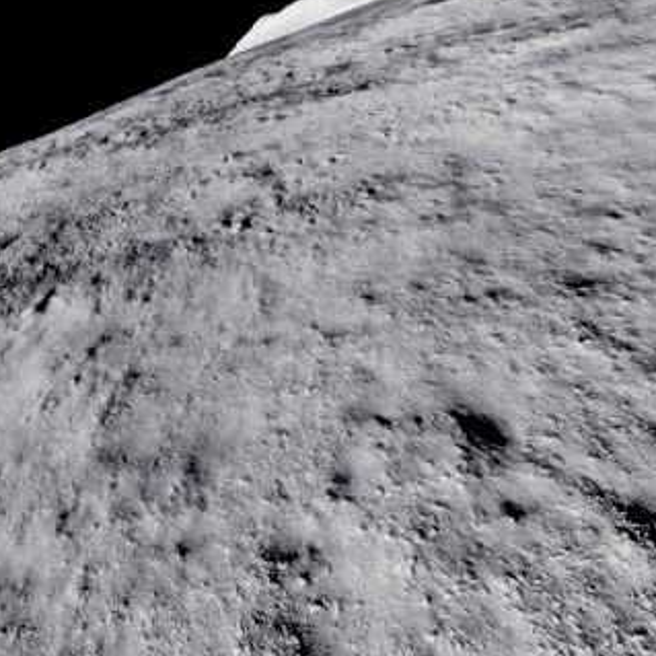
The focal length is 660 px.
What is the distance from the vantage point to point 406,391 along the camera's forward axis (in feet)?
32.2

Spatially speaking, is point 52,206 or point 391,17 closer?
point 52,206

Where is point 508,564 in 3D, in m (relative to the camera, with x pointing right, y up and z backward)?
(1.88, -2.33, -7.23)

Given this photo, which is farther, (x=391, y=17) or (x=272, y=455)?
(x=391, y=17)

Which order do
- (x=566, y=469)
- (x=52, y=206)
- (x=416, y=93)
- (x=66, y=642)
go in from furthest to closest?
1. (x=52, y=206)
2. (x=416, y=93)
3. (x=66, y=642)
4. (x=566, y=469)

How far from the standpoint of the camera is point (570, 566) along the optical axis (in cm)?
696

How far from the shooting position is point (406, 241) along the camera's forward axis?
13390mm

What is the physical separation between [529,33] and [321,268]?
14.9 metres

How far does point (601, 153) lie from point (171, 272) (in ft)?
34.4

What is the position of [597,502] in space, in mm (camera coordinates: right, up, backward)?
(2895, -1793, -7352)

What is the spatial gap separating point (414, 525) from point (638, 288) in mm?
4826

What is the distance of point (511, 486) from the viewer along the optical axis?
792 cm

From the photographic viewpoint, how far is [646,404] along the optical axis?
8.06m

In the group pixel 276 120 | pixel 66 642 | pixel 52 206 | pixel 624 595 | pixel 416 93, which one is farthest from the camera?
pixel 52 206

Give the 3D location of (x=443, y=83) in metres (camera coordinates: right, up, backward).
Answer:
(4.04, 8.57, -21.65)

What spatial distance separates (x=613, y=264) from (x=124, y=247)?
14152 millimetres

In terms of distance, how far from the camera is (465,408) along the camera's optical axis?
9.13 metres

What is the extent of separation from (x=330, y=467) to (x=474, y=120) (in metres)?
12.0

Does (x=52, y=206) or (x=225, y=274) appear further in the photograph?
(x=52, y=206)

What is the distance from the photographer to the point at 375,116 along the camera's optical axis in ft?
70.6

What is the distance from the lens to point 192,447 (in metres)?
10.7

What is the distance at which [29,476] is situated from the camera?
38.1ft

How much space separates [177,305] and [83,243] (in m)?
8.38
